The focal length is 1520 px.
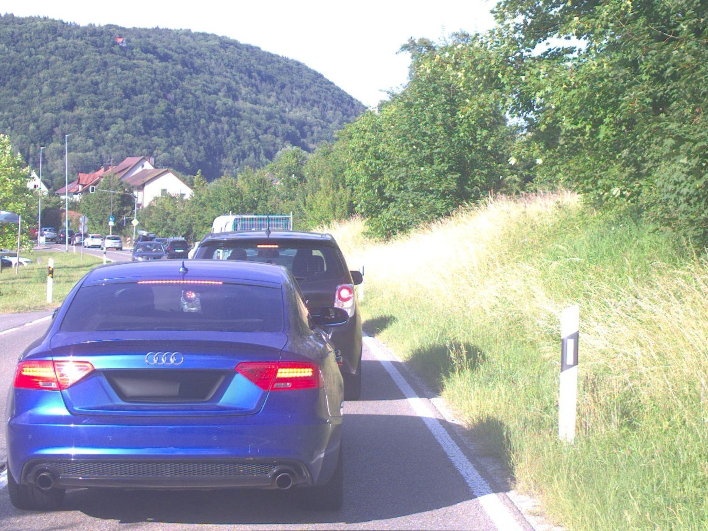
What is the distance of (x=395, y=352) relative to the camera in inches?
821

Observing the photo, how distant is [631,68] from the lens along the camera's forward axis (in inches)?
989

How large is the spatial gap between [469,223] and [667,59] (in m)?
30.4

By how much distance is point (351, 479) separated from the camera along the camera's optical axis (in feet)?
28.1

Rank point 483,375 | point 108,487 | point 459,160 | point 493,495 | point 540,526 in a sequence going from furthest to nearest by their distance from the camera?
point 459,160
point 483,375
point 493,495
point 540,526
point 108,487

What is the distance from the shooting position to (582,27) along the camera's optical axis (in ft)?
92.1

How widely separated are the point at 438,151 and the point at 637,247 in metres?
32.9

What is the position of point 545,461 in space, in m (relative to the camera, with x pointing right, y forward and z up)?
(1.27, 10.03, -1.28)

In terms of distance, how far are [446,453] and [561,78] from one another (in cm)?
1411

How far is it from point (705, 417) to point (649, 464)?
158cm

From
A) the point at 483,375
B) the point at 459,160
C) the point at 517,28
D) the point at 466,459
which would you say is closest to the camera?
the point at 466,459

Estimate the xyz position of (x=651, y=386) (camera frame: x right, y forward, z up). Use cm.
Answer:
(232, 1184, -94)

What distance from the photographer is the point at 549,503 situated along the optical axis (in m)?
8.95

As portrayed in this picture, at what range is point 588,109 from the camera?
25731 mm

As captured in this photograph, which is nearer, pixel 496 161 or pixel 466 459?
pixel 466 459

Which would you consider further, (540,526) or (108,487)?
(540,526)

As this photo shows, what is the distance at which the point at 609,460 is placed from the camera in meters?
9.29

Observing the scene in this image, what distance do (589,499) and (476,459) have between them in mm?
2348

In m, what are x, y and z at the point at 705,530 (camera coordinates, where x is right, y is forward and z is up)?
(1.63, 7.05, -1.22)

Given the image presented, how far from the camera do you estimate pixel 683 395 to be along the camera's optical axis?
35.7 feet

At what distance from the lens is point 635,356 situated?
14.4 metres

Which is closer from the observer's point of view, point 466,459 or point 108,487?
point 108,487

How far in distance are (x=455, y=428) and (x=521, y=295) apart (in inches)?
498
